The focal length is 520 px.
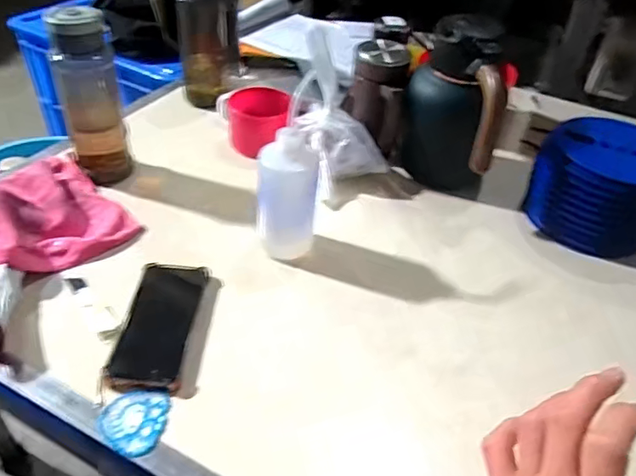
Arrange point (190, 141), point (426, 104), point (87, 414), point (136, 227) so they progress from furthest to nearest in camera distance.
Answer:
point (190, 141)
point (426, 104)
point (136, 227)
point (87, 414)

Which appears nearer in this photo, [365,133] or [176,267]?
[176,267]

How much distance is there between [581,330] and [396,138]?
0.376m

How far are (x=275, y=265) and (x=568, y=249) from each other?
0.406 m

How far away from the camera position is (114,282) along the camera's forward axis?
601mm

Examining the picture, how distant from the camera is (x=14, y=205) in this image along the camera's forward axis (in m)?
0.623

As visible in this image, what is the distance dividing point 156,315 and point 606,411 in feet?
1.390

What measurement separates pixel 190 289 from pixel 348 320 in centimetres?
18.2

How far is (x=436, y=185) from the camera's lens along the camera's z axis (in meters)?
0.804

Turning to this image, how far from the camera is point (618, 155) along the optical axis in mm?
686

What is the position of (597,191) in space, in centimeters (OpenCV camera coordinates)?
(36.0, -6.0, 67.4)

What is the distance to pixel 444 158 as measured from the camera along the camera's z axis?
786mm

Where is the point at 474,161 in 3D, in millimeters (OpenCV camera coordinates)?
(209, -102, 698)

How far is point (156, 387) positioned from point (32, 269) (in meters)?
0.220

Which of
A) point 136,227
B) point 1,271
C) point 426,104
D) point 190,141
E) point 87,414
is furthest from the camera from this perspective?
point 190,141

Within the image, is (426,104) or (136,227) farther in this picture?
(426,104)

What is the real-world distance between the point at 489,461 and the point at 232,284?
36.5cm

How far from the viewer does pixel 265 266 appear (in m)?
0.644

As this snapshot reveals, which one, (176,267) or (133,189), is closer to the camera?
(176,267)

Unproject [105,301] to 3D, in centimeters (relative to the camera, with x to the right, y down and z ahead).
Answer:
(-23.4, 7.0, 57.6)

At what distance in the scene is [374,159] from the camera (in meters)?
0.780

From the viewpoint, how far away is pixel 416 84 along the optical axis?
75.0cm

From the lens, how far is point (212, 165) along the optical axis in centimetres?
81.1
